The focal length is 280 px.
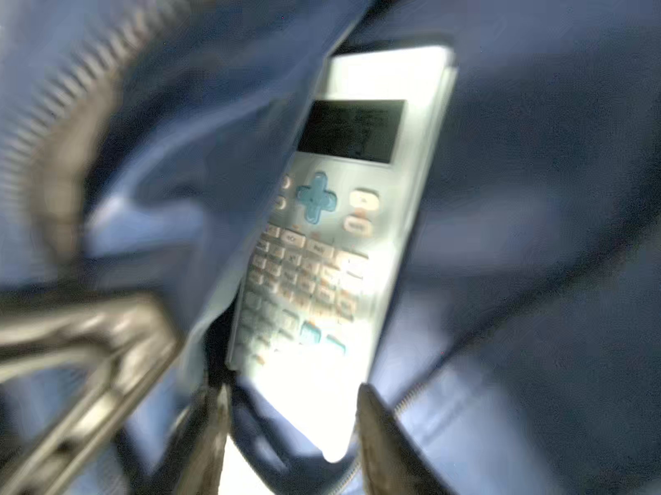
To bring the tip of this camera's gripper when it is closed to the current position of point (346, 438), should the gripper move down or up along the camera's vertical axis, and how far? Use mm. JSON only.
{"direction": "down", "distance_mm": 29}

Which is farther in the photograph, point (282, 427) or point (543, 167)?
point (282, 427)

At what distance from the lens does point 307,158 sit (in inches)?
5.31

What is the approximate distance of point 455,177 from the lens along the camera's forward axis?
112mm

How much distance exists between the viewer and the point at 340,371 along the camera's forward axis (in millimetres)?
125

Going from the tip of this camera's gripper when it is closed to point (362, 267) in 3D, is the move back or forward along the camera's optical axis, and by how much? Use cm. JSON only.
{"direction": "forward", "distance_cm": 2.7}

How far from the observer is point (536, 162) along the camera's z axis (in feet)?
0.326

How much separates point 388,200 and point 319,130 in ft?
0.154

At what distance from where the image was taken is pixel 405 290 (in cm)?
12.1

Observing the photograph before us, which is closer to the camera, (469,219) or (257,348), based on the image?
(469,219)

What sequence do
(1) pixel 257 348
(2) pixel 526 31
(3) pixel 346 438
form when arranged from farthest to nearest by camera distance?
(1) pixel 257 348 > (3) pixel 346 438 > (2) pixel 526 31

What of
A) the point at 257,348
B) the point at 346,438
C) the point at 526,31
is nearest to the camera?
the point at 526,31

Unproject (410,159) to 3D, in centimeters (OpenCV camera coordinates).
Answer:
(3.0, -3.2, 11.1)

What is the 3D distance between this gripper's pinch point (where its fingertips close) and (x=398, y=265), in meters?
0.063

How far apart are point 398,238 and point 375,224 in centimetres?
1.1

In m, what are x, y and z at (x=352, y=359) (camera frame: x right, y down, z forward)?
(0.009, 0.045, 0.122)

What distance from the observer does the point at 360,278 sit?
4.78 inches

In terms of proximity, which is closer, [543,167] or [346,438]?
[543,167]

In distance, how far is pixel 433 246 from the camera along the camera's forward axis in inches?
4.59

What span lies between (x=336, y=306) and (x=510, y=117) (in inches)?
3.58

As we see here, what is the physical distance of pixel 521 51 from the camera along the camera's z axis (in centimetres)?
9.7

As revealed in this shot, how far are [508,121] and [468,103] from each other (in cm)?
1.4

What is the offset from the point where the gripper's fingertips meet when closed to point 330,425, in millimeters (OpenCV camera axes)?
(13, 26, 33)

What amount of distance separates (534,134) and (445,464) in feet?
0.375

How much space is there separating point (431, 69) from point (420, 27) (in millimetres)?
22

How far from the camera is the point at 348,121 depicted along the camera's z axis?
0.404ft

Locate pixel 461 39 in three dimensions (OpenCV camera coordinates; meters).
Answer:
(0.047, -0.071, 0.107)
